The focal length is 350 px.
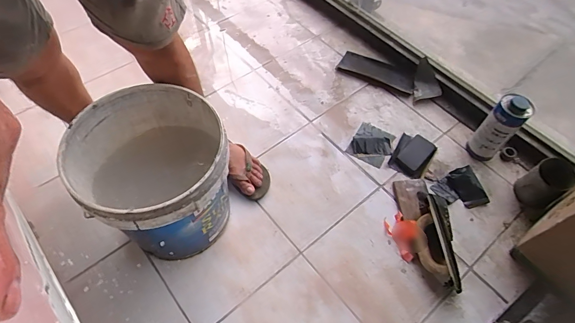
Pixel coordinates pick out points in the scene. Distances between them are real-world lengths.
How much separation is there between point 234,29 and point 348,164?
0.872 metres

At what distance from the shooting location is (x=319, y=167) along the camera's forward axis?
3.498 feet

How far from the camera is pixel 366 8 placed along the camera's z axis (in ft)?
4.740

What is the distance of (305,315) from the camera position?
0.832 m

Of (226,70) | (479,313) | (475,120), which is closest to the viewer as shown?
(479,313)

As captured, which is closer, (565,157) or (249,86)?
(565,157)

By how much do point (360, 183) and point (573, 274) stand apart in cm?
53.0

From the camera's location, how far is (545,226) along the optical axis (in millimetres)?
807

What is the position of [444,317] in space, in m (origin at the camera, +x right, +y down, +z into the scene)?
(0.375, 0.374, 0.830)

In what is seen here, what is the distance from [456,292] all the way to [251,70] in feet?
3.224

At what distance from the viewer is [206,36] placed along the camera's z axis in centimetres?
135.6

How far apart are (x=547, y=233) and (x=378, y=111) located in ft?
1.957

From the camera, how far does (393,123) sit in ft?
3.879

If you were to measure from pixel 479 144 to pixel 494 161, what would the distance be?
6.8 cm

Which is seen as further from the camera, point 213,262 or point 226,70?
point 226,70

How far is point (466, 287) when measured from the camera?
2.826 ft

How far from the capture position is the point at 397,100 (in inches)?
48.28

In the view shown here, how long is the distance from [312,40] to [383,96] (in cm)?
39.2

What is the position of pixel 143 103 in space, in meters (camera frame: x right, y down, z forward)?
(-0.327, -0.131, 0.786)

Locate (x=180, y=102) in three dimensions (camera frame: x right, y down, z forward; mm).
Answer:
(-243, -134, 786)

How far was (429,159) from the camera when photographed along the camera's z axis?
1.075m

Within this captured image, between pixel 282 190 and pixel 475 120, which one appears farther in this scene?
pixel 475 120

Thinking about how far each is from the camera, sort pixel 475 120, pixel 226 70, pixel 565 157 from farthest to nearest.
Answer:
pixel 226 70 > pixel 475 120 > pixel 565 157
